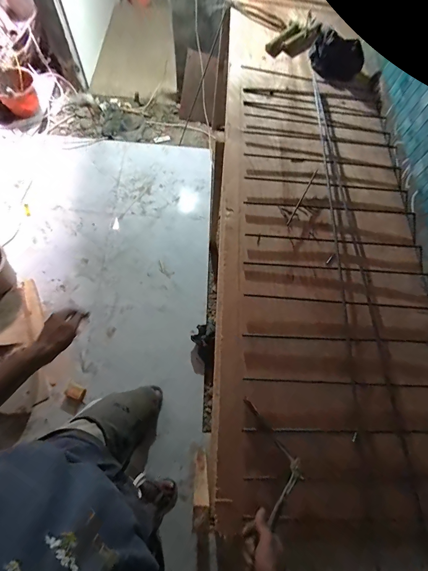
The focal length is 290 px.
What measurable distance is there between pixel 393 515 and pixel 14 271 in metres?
1.80

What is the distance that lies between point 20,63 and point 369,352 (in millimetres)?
2883

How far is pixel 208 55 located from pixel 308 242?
5.100 ft

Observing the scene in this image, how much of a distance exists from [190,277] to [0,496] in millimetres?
1430

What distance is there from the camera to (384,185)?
108.1 cm

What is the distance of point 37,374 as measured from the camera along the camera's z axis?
1.29m

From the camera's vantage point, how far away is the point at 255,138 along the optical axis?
1.11 metres

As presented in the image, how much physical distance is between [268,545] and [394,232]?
0.96 metres

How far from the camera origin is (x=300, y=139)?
1.09 meters

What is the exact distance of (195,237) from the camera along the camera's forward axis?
1.79 meters

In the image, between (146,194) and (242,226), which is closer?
(242,226)

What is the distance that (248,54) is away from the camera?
136.9 centimetres

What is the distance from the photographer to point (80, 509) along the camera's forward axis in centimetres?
32.7

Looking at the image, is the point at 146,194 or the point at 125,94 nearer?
the point at 146,194

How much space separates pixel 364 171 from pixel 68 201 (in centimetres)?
161.4

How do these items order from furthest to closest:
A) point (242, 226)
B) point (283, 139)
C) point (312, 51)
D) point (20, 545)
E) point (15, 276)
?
point (15, 276) > point (312, 51) > point (283, 139) > point (242, 226) > point (20, 545)

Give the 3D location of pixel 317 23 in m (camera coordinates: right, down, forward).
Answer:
(0.545, -1.378, 1.500)

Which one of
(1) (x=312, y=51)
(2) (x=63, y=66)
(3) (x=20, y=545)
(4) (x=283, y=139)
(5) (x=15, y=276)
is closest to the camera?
(3) (x=20, y=545)

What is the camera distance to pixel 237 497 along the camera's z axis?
0.66 meters

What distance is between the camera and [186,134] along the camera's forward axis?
7.020 ft

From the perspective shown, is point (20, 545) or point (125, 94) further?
point (125, 94)

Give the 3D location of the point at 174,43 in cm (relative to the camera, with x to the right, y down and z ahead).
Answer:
(-26.8, -164.2, 193.8)

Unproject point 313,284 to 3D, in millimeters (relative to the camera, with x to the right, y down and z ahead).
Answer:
(302, -4, 869)
